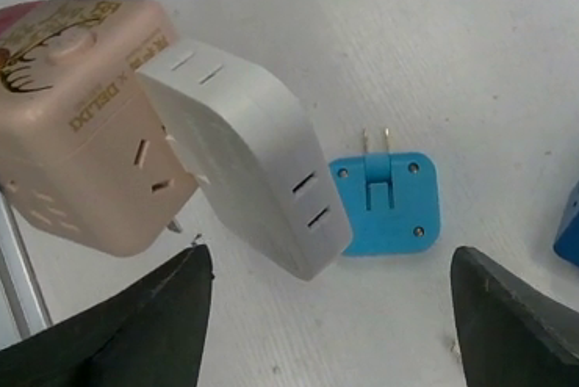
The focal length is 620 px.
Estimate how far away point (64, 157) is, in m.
0.16
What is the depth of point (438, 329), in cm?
34.1
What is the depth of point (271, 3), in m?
0.39
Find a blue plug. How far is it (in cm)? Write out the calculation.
Pixel: (388, 191)
Edges: (380, 152), (397, 252)
Size in the image = √((397 - 380)² + (252 - 152)²) = 101 px
True size ≈ 5.7 cm
Depth = focal length × true size / size in the image = 620 × 5.7 / 101 = 35.0 cm
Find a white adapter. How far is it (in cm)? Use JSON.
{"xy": [241, 137], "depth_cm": 13.5}
